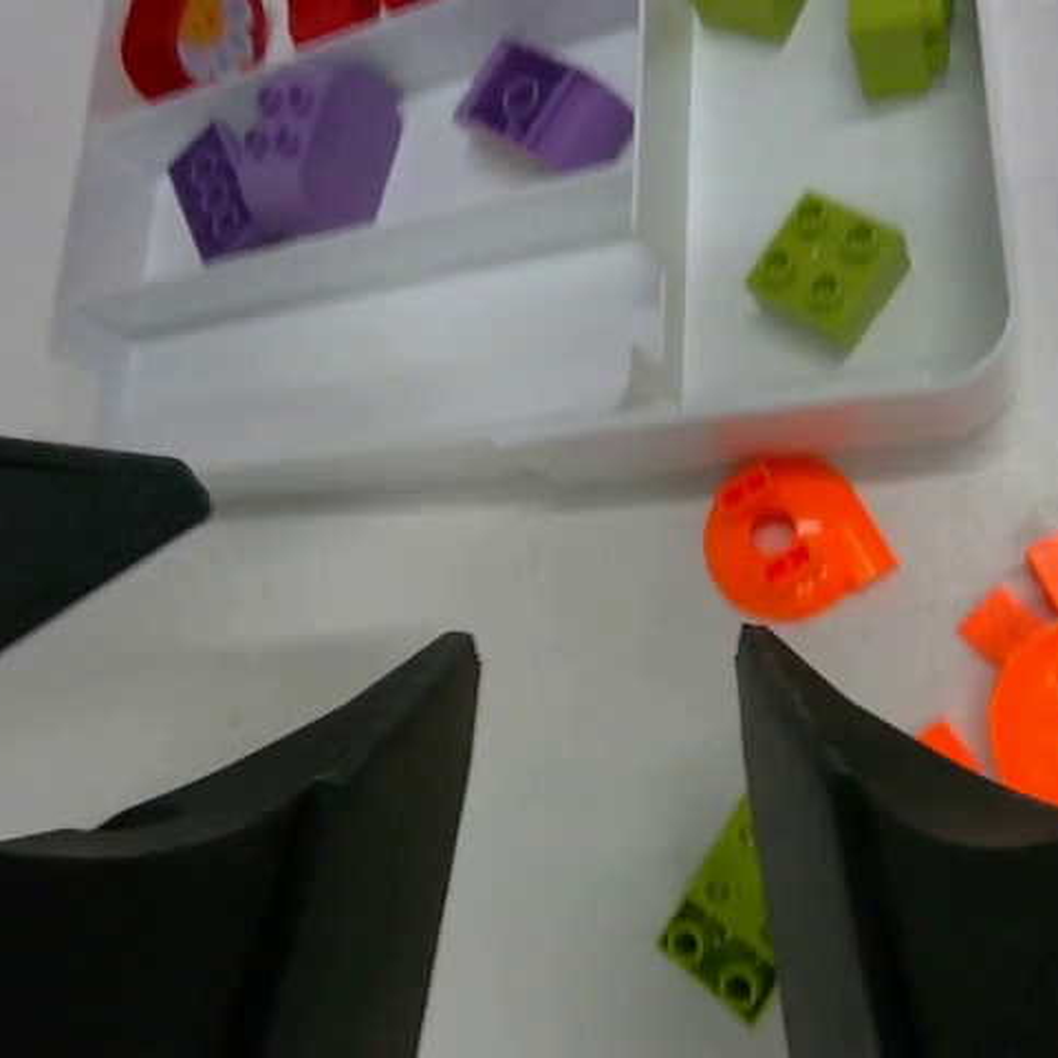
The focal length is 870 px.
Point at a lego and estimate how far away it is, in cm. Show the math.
Pixel: (836, 263)
Opposite edges: (779, 233), (885, 306)
Apparent size = √((885 − 779)² + (306 − 233)²) = 129 px
True size ≈ 3.5 cm
Depth = focal length × true size / apparent size = 870 × 3.5 / 129 = 23.6 cm
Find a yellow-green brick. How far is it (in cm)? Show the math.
Pixel: (900, 38)
Opposite edges: (851, 49), (948, 49)
Apparent size = 948 − 851 = 97 px
True size ≈ 2.7 cm
Depth = focal length × true size / apparent size = 870 × 2.7 / 97 = 24.2 cm
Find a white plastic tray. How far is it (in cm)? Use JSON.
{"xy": [523, 320], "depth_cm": 29.4}
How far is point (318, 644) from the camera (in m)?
0.308
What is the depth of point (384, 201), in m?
0.330
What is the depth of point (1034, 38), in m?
0.244
